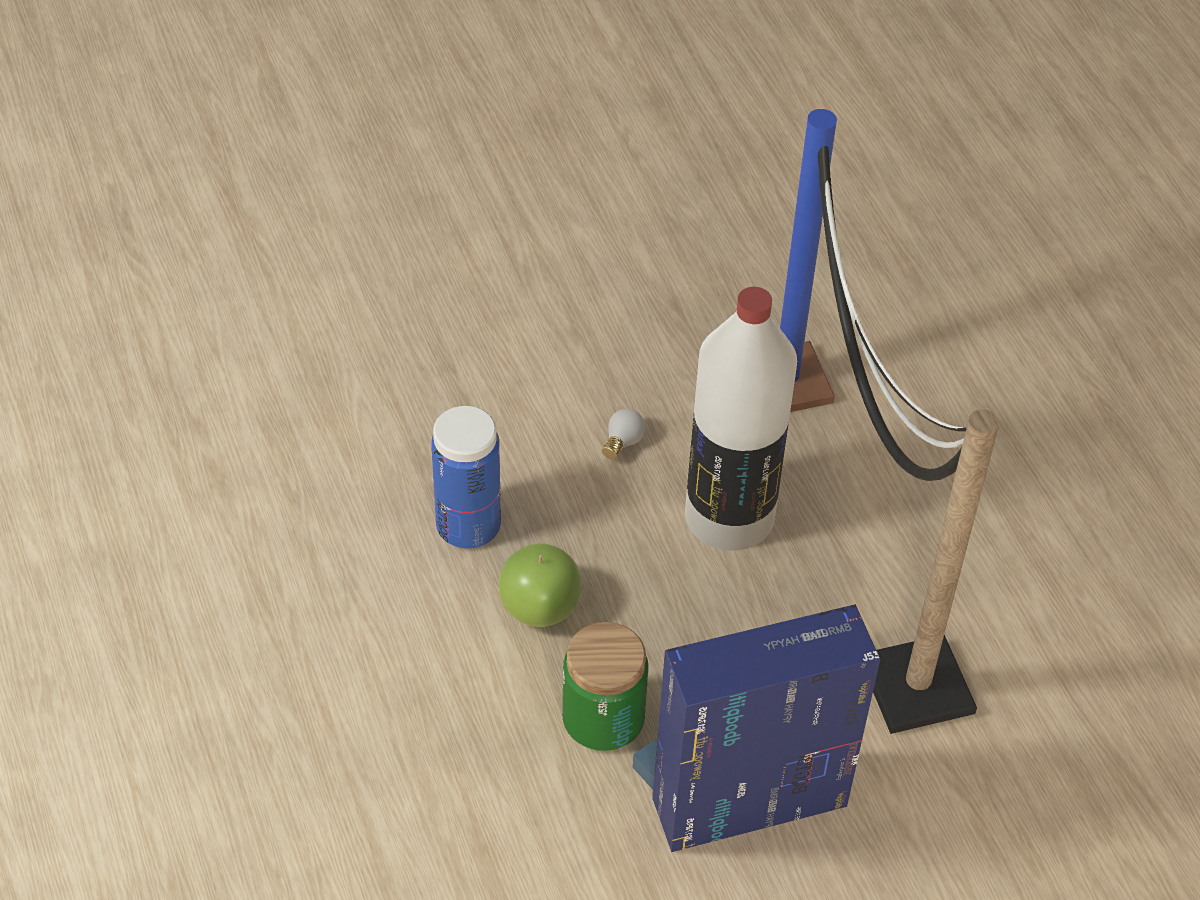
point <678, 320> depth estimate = 2.32 metres
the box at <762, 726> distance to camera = 1.80 metres
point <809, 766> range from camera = 1.88 metres
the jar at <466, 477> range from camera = 2.03 metres
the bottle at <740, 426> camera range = 1.99 metres
